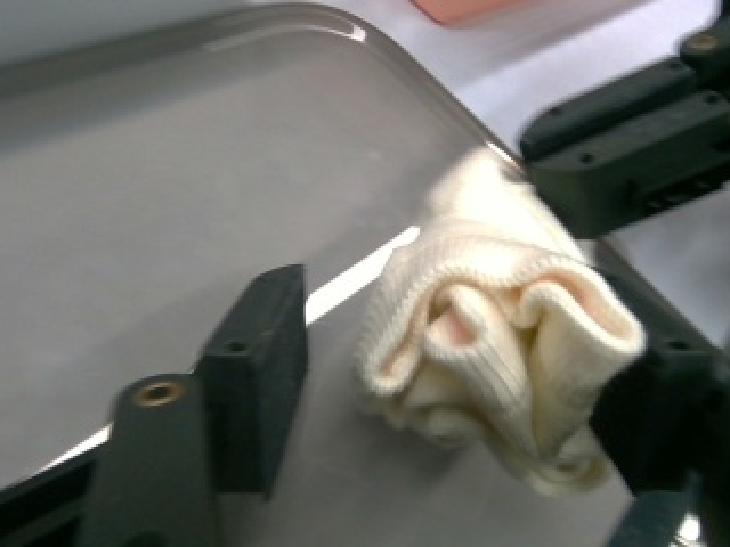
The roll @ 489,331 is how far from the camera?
7.2 centimetres

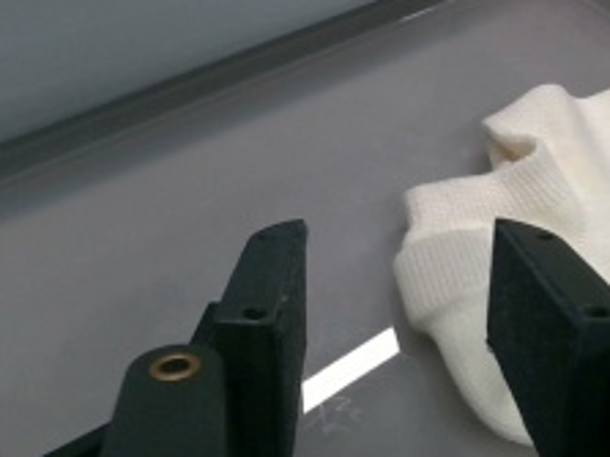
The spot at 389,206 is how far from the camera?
15.8 centimetres

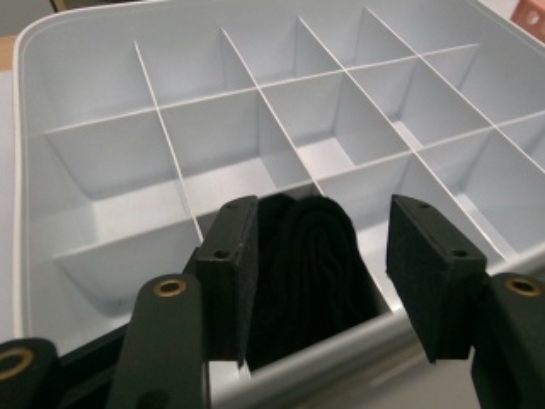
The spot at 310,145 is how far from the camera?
27.6 centimetres

